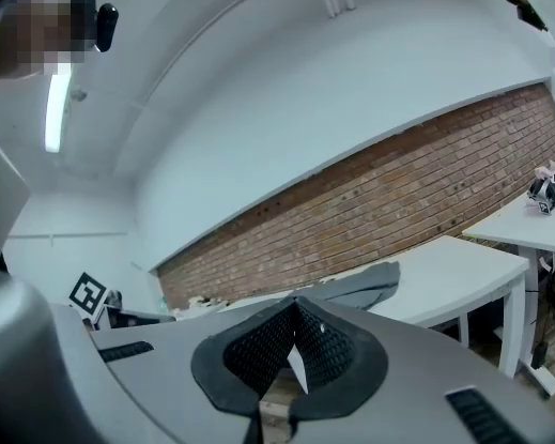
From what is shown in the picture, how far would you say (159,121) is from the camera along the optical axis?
1757mm

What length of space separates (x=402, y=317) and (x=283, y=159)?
1.02 metres

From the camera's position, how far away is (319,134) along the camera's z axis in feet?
2.99

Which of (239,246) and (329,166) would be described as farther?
(239,246)

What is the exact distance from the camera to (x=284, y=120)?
3.361ft

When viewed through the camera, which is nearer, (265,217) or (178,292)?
(265,217)

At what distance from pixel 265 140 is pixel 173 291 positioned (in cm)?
233.0

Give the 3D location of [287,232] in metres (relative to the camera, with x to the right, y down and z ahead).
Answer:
(0.070, 0.079, 1.175)

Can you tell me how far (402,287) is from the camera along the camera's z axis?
426mm

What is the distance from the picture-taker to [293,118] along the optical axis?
39.08 inches

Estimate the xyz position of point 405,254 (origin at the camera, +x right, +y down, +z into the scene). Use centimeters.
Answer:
(67.7, 17.5, 69.6)

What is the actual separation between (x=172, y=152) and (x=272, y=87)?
1441 millimetres

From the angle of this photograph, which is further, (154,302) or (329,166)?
(154,302)

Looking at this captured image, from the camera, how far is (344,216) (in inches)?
38.33

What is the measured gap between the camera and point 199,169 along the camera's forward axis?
1465 millimetres

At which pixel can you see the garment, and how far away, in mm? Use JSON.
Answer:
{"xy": [364, 288], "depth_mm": 532}

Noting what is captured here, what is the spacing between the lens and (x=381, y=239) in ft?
2.83

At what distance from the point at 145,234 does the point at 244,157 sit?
2.18m
